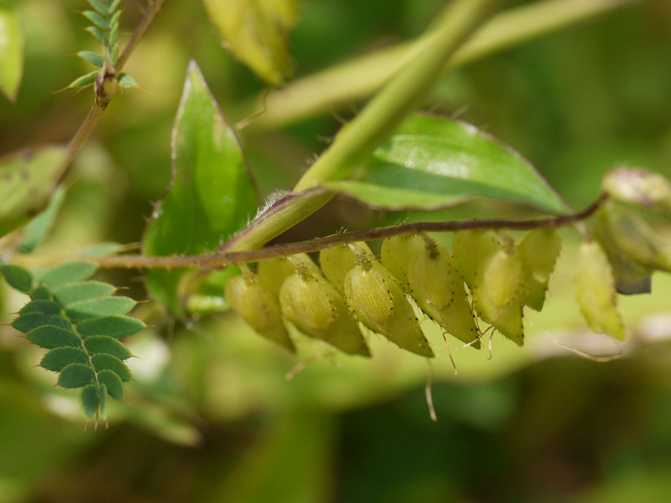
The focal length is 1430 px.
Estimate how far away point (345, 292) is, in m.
0.101
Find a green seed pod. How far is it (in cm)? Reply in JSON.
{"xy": [243, 16], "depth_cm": 11.1}
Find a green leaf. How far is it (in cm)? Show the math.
Pixel: (199, 189)
Edges: (174, 313), (196, 65)
Size in pixels = √((196 - 174)² + (313 - 65)²) = 249 px
True size ≈ 1.9 cm
Distance = focal length × true size / size in pixels = 1430 × 1.9 / 249 = 10.9 cm
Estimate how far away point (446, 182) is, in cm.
10.1
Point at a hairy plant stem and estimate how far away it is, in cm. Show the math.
Pixel: (310, 245)
Edges: (18, 262), (603, 204)
Size in pixels = √((603 - 18)² + (262 - 204)²) = 588 px
True size ≈ 4.1 cm
Distance = focal length × true size / size in pixels = 1430 × 4.1 / 588 = 10.0 cm
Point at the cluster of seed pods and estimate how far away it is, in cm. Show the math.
Pixel: (400, 289)
Edges: (232, 306), (606, 270)
Size in pixels = √((606 - 232)² + (306 - 270)²) = 376 px
True size ≈ 2.6 cm
Distance = focal length × true size / size in pixels = 1430 × 2.6 / 376 = 9.9 cm
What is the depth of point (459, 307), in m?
0.101
